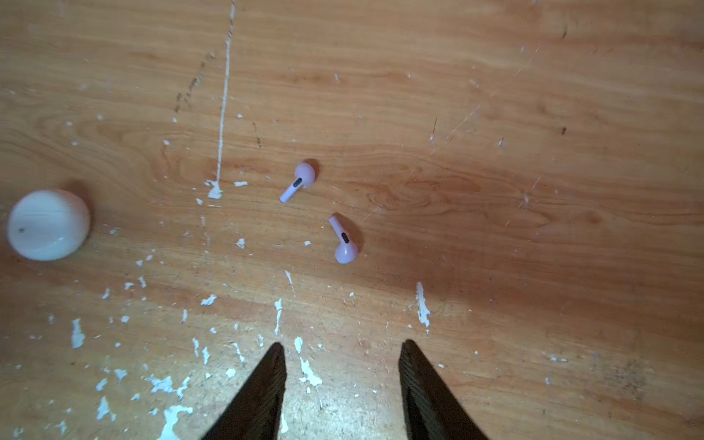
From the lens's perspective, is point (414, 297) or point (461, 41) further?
point (461, 41)

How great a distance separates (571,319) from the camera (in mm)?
168

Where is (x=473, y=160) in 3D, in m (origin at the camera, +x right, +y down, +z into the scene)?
(0.098, -0.037, 0.186)

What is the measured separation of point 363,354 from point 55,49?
357 millimetres

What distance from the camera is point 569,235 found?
0.176m

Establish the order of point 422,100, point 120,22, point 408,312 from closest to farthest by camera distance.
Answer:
point 408,312 → point 422,100 → point 120,22

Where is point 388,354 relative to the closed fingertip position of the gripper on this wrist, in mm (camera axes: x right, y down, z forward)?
(32, 42, 77)

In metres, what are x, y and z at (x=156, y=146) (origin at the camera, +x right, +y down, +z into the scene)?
(-0.152, -0.050, 0.201)

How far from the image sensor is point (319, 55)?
204 millimetres

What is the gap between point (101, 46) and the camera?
0.216m

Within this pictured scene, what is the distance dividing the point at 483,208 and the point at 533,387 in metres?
0.116

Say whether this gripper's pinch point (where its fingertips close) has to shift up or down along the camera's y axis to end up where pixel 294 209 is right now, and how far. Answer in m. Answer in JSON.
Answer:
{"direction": "up", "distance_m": 0.052}

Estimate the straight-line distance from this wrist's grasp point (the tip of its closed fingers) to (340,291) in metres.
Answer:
0.084

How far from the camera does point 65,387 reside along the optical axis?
17.9 cm

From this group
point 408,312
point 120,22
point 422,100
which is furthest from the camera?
point 120,22

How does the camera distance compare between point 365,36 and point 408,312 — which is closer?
point 408,312

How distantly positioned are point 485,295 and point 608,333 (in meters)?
0.082

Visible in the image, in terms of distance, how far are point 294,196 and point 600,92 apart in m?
0.245

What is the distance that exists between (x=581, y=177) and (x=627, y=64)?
9.5cm

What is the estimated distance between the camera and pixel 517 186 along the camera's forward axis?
0.182 m

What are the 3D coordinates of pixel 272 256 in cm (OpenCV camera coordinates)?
(-5.3, 3.1, 18.4)

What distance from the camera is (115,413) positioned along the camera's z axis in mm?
175

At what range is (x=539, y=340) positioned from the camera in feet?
0.549

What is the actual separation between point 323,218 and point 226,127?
0.107 m

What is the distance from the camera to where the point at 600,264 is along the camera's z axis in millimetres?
172

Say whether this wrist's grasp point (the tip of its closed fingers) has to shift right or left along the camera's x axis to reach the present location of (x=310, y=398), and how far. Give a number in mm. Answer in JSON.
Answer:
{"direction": "left", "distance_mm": 22}

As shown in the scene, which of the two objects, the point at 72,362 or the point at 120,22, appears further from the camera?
the point at 120,22
